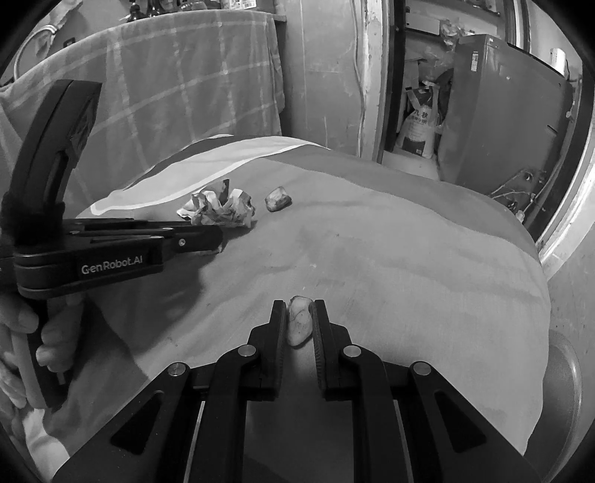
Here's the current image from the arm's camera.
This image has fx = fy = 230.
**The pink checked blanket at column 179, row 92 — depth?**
~266 millimeters

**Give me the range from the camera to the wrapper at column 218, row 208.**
~162 millimeters

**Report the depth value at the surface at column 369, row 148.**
~585 millimeters

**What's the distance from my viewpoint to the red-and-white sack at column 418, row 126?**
~1124 millimeters

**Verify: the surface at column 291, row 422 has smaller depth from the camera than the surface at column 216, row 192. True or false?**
true

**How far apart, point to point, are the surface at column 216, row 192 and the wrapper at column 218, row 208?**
~13 millimeters

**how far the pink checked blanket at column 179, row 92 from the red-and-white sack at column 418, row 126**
~1378 millimeters

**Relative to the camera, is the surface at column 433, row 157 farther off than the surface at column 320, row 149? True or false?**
true

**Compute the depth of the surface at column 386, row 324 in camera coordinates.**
~115 millimeters

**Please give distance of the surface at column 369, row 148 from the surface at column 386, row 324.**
~595 millimeters

